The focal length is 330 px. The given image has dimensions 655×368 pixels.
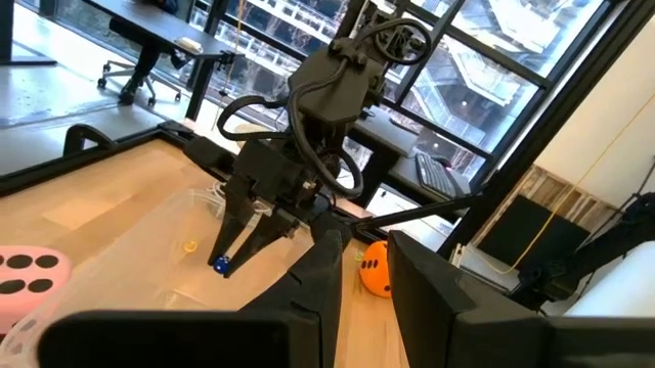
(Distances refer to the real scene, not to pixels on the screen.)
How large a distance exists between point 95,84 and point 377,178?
286.1 centimetres

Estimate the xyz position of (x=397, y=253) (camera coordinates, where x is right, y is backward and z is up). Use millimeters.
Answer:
(19, -92, -18)

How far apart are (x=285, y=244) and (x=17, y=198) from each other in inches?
15.63

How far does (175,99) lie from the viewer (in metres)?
3.242

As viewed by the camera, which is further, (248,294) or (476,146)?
(476,146)

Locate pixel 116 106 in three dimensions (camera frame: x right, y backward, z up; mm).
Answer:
(-1746, -2683, 670)

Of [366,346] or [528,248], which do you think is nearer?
[366,346]

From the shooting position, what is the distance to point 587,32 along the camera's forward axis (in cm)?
259.3

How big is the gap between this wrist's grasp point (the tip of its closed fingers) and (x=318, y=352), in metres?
0.052

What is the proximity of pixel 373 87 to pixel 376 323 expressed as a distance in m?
0.425

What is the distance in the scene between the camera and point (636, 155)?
266.4 cm

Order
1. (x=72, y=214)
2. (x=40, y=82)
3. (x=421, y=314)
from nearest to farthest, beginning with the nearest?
(x=421, y=314) → (x=72, y=214) → (x=40, y=82)

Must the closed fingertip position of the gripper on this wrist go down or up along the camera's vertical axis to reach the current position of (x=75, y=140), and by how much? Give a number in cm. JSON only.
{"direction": "up", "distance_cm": 10.7}

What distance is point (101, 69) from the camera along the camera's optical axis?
3052 millimetres

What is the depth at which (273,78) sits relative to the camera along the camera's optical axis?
309.8cm

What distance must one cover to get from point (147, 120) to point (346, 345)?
280.0 centimetres

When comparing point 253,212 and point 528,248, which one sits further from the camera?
point 528,248

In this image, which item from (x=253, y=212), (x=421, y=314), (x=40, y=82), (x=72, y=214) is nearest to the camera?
(x=421, y=314)

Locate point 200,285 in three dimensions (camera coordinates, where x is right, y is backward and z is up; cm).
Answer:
(-18.2, -46.2, -13.6)

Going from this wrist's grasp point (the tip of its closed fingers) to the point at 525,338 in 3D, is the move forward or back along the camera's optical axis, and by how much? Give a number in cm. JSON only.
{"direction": "back", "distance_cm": 6.9}

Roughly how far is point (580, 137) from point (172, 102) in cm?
358.6

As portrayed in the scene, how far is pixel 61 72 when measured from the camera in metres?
2.742

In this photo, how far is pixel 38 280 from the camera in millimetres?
288

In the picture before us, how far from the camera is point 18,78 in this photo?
7.815ft

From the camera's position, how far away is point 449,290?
0.067 metres

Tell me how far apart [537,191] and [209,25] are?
329.5cm

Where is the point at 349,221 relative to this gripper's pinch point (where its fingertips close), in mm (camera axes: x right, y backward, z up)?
(37, -703, -60)
